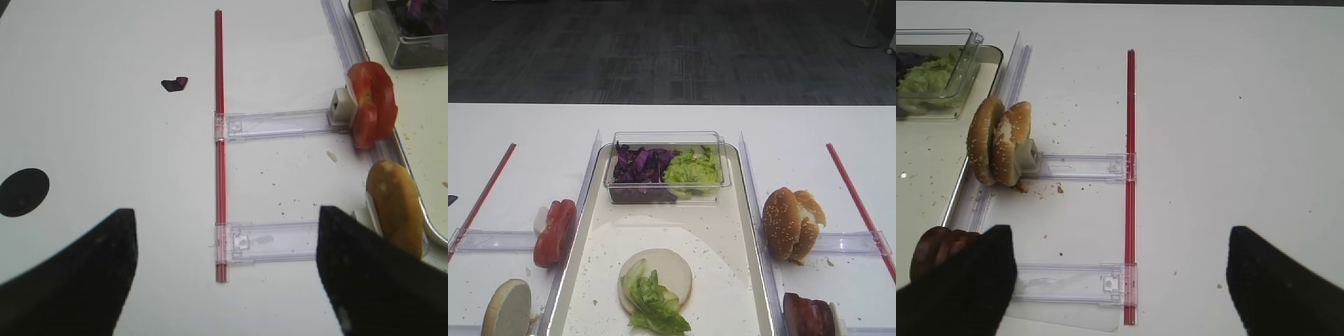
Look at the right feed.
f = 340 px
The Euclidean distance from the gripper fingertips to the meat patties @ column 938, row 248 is 21.8cm.
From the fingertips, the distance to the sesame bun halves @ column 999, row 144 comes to 24.6cm.
